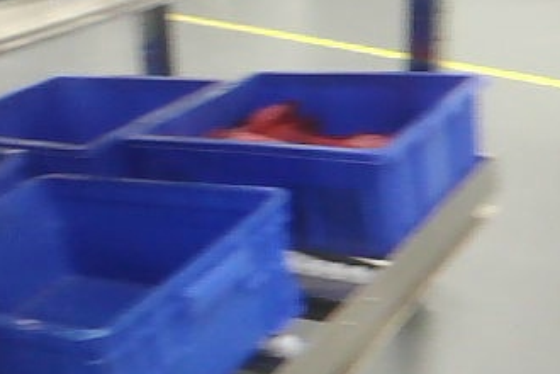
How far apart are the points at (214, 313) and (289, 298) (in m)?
0.157
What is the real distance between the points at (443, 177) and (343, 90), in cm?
38.7
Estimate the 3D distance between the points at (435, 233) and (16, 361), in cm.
55.6
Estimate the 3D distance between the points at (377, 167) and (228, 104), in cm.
46.0
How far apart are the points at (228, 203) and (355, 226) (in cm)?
19.7
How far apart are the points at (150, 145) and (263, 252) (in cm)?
48.4
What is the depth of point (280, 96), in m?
1.585
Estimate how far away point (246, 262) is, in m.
0.906
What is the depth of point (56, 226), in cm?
118.5
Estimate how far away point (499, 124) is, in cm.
133.0
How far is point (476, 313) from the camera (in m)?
1.620
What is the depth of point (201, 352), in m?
0.853
